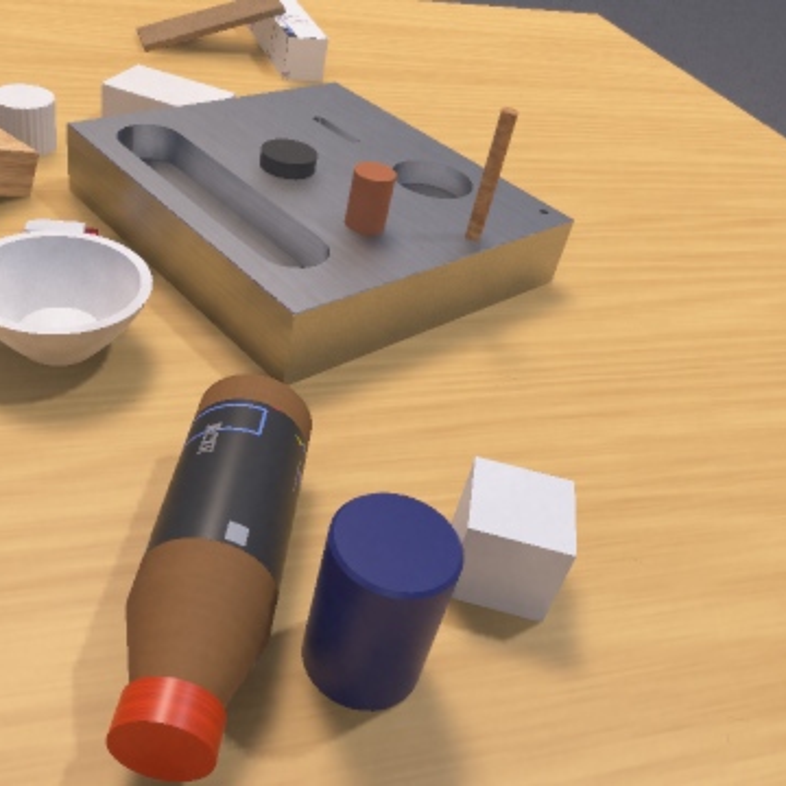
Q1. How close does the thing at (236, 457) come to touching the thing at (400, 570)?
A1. about 0.011 metres

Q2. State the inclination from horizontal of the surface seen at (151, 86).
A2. about 1 deg

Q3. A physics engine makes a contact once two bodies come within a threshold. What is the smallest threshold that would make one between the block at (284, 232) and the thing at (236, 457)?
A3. about 0.050 metres

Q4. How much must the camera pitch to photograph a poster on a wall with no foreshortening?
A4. about 38 deg

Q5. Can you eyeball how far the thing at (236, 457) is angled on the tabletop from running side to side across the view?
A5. about 87 deg

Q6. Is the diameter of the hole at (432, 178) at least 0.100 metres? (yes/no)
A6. no

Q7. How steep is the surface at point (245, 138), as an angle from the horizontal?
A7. about 0 deg

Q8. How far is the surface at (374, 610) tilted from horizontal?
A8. about 90 deg

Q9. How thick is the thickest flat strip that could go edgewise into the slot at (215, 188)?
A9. about 0.037 metres

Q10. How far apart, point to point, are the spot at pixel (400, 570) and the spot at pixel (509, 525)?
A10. about 0.067 metres

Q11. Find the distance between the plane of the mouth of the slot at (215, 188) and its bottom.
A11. about 0.021 metres

